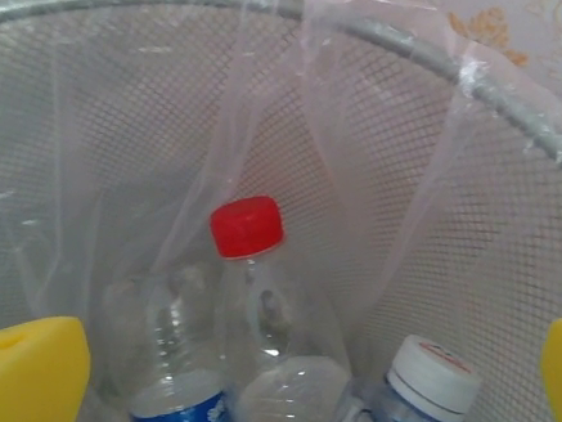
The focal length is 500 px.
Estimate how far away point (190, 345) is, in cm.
24.7
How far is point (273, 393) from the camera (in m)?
0.228
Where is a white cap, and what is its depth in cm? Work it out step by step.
Pixel: (427, 375)
Edge pixels: (393, 358), (472, 401)
Size in pixels = sqrt((472 - 393)^2 + (401 - 358)^2) = 90 px
True size: about 3.2 cm
Distance from the camera = focal length * true size / size in pixels = 500 * 3.2 / 90 = 17.8 cm
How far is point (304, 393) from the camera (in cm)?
22.5
